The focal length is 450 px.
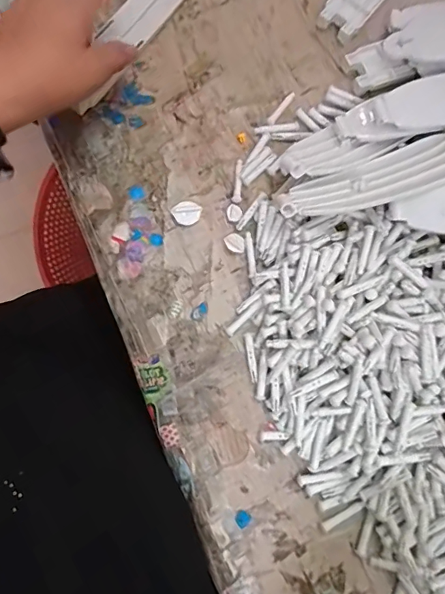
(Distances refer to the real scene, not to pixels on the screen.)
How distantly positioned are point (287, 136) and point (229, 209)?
87 mm

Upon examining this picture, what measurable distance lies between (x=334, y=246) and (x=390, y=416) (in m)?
0.13

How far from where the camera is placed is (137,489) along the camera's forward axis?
0.36 metres

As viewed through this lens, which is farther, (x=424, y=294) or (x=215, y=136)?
(x=215, y=136)

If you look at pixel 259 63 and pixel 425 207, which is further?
pixel 259 63

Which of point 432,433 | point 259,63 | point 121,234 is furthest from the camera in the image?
point 259,63

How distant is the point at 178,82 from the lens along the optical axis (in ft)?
1.32

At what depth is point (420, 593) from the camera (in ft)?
1.11

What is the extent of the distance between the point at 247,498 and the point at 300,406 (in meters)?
0.08

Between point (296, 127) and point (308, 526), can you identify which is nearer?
point (308, 526)

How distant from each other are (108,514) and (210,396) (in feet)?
0.40

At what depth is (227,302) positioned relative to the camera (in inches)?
14.42

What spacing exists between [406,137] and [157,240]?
8.85 inches

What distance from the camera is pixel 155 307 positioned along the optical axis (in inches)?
14.19

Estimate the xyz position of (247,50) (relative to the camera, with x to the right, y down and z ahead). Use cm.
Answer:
(2.3, -23.0, 41.8)

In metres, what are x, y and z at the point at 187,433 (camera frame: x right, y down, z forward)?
(-0.027, 0.106, 0.345)

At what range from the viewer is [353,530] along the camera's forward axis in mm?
339

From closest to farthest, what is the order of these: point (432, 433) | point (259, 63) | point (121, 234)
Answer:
1. point (432, 433)
2. point (121, 234)
3. point (259, 63)

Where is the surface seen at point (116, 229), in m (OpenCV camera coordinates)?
(-0.089, -0.056, 0.370)

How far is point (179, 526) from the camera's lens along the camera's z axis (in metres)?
0.35

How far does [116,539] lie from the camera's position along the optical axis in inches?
13.32

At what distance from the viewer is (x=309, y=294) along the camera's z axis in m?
0.34

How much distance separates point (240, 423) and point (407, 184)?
8.89 inches
